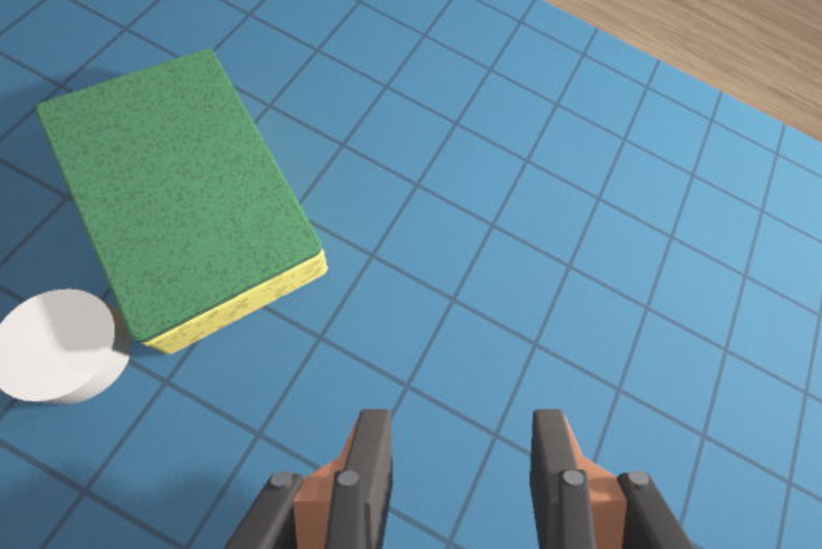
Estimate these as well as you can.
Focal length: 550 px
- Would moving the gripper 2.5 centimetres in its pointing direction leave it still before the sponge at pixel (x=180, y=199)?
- Yep.
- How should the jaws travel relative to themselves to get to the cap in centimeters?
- Left 13.0 centimetres, then up 1.5 centimetres, then forward 3.0 centimetres.
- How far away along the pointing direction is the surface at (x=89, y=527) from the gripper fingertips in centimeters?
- 1.0 centimetres.
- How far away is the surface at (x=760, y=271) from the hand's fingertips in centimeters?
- 17.2 centimetres.
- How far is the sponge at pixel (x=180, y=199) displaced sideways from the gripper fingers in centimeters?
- Left 9.7 centimetres.
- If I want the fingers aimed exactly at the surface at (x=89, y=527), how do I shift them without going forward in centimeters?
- Left 11.7 centimetres, then down 3.6 centimetres.
